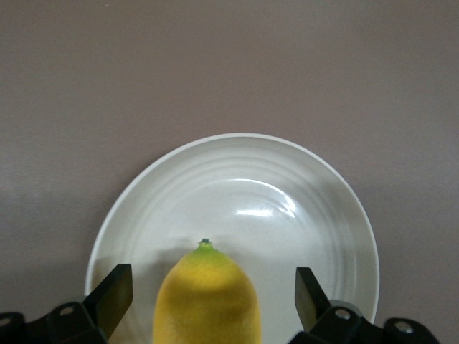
how far r the fingers from the lemon
Answer: around 2.2 cm
